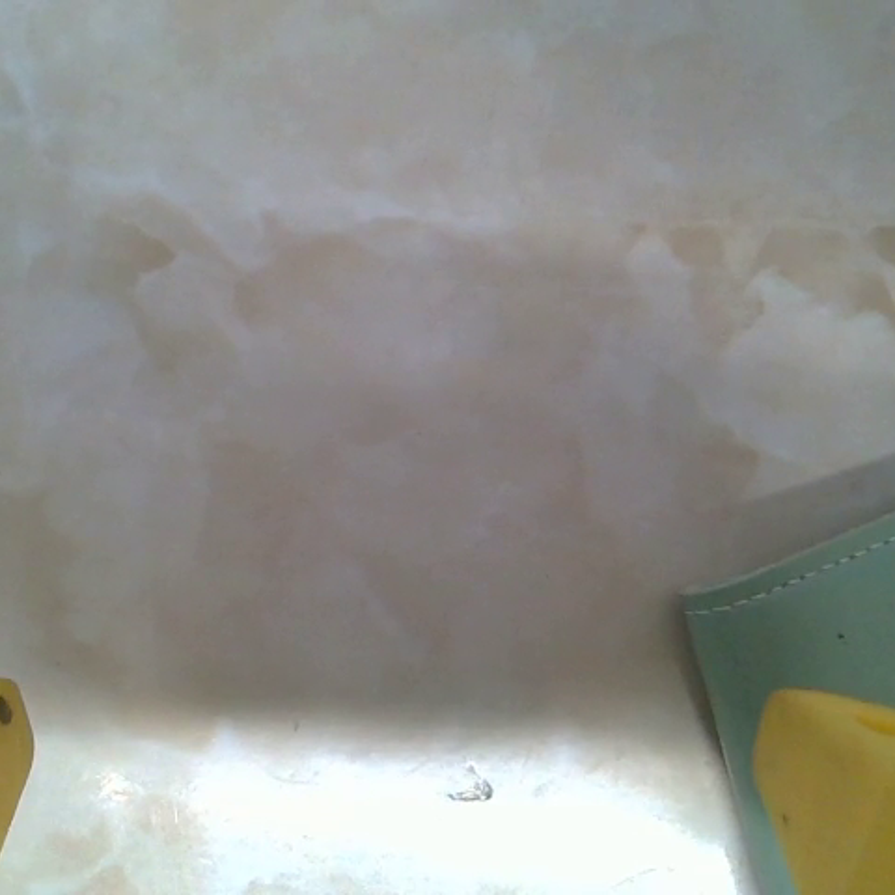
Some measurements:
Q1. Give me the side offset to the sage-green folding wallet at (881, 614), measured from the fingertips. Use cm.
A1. 7.8 centimeters right

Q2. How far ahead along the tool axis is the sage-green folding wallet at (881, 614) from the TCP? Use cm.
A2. 2.4 centimeters

